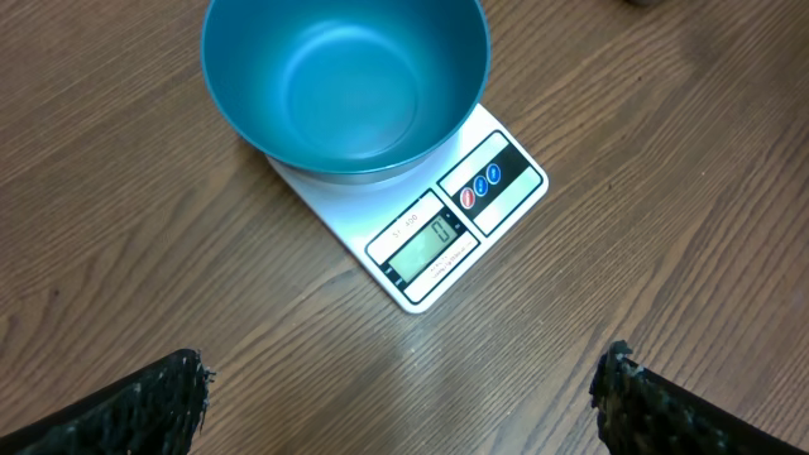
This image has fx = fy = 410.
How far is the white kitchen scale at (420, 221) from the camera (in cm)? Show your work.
Real size ≈ 15.0 cm
Opposite edges: (341, 241), (484, 110)
Apparent size = √((484 − 341)² + (241 − 110)²) = 194 px
Distance = focal length × real size ÷ apparent size = 410 × 15.0 ÷ 194 = 31.7 cm
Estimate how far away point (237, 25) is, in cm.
25.6
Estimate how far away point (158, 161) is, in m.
0.317
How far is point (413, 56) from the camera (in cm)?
30.6
